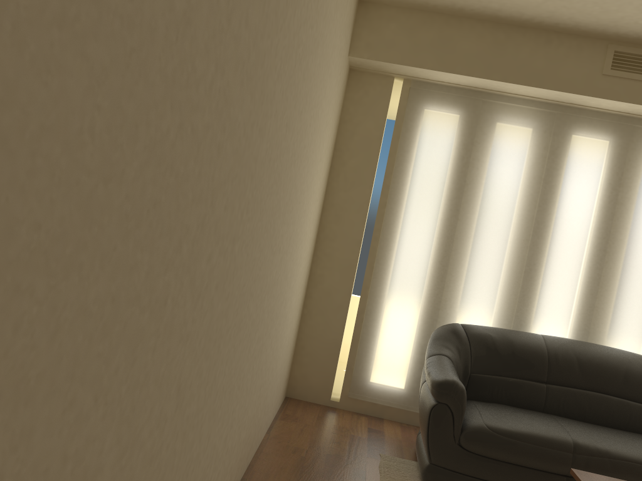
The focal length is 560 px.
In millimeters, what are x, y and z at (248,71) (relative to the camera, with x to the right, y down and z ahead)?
(-201, -469, 1542)

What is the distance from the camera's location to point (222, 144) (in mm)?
1440

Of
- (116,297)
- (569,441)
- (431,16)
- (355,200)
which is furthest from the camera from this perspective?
(355,200)

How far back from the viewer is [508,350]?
3795 mm

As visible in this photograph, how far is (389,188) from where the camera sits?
4261 mm

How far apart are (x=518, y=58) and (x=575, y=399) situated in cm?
235

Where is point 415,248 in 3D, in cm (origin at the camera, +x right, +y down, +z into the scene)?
(72, 6, 423)

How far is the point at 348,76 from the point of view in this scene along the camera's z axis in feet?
14.0

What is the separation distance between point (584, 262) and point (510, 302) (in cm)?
61

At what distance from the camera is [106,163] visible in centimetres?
86

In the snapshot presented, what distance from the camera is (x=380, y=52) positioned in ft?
13.0

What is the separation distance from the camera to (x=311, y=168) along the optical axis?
126 inches

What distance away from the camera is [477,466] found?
10.5 ft

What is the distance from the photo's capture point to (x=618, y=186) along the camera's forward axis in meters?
4.09

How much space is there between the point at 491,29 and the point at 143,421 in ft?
11.8

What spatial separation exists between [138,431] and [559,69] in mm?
3690

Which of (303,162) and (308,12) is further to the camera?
(303,162)

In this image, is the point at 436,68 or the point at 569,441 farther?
the point at 436,68

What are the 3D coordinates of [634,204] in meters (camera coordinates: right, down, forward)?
(2.30, -0.26, 4.08)

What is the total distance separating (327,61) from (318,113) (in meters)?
0.28

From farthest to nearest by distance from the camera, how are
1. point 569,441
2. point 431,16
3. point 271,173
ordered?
point 431,16, point 569,441, point 271,173

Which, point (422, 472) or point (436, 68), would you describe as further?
point (436, 68)

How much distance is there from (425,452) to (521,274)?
1.55 metres
